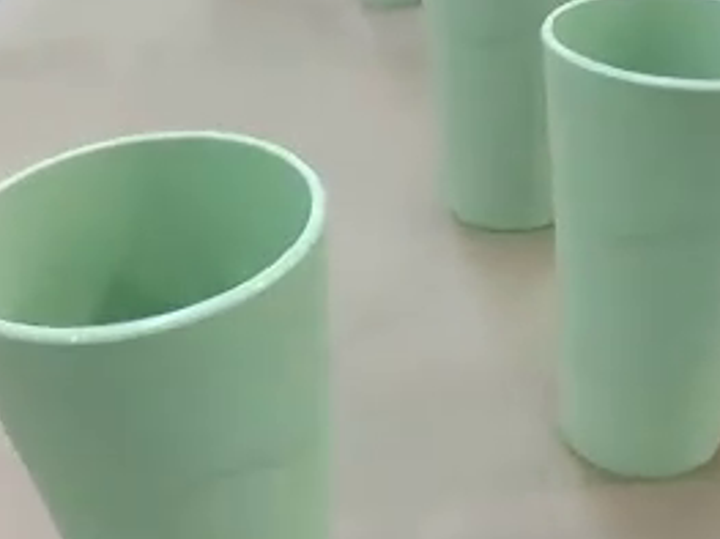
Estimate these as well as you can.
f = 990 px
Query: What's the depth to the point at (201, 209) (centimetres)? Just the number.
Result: 25.8
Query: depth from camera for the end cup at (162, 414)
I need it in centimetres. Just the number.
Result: 19.4
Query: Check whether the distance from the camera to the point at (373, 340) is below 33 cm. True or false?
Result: false
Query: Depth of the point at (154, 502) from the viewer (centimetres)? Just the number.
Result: 20.9
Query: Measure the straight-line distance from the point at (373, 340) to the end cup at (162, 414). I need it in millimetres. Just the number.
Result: 250
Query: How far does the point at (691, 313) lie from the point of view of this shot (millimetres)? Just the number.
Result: 303
